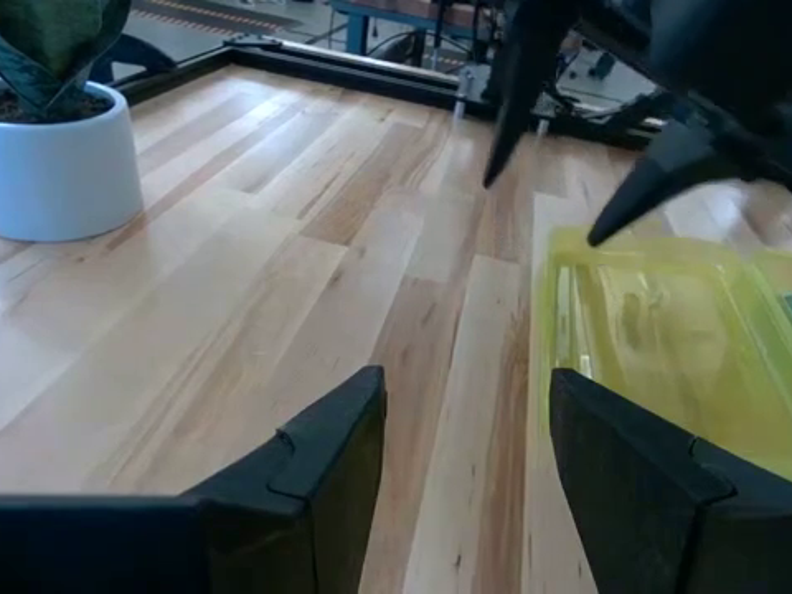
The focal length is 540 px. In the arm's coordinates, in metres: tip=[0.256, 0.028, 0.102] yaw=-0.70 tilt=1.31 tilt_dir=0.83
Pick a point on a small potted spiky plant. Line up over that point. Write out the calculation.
Small potted spiky plant: at (33, 124)
Going straight down, the gripper lands: below the picture
Offset right in the picture ≈ -0.228 m
Offset up in the picture ≈ 0.221 m
Picture right, in the arm's axes = (cos(yaw), sin(yaw)) = (cos(-0.70), sin(-0.70)) = (0.765, -0.644)
Picture up, in the arm's axes = (-sin(yaw), cos(yaw)) = (0.644, 0.765)
Move = offset right × picture right + offset up × picture up = -0.228 × (0.765, -0.644) + 0.221 × (0.644, 0.765) = (-0.032, 0.316) m
Target = tip + move = (0.256, 0.028) + (-0.032, 0.316) = (0.224, 0.344) m
Distance to move = √((-0.032)² + 0.316²) = 0.318 m
Lined up before the move (within 0.02 m)? 0.318 ≥ 0.02, so no
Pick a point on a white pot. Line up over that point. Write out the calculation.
White pot: at (48, 174)
Going straight down, the gripper lands: below the picture
Offset right in the picture ≈ -0.222 m
Offset up in the picture ≈ 0.213 m
Picture right, in the arm's axes = (cos(yaw), sin(yaw)) = (cos(-0.70), sin(-0.70)) = (0.765, -0.644)
Picture up, in the arm's axes = (-sin(yaw), cos(yaw)) = (0.644, 0.765)
Move = offset right × picture right + offset up × picture up = -0.222 × (0.765, -0.644) + 0.213 × (0.644, 0.765) = (-0.033, 0.306) m
Target = tip + move = (0.256, 0.028) + (-0.033, 0.306) = (0.223, 0.334) m
Distance to move = √((-0.033)² + 0.306²) = 0.308 m
Lined up before the move (within 0.02 m)? 0.308 ≥ 0.02, so no
